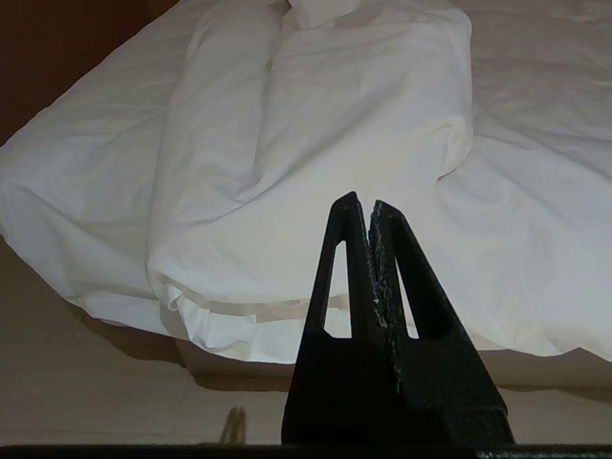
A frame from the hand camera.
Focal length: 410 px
Depth reading at pixel (221, 299)?
[A] 229 mm
[B] 121 mm
[C] 435 mm
[D] 826 mm

[C]

Find the depth of the bed at (541, 373).
[A] 1216 mm
[B] 844 mm
[C] 585 mm
[D] 1752 mm

[B]

Camera distance of pixel (408, 20)?
[A] 275 mm
[B] 176 mm
[C] 429 mm

[C]

What's the depth to pixel (141, 343)?
[A] 1005 mm
[B] 2507 mm
[C] 1587 mm
[D] 3960 mm

[A]

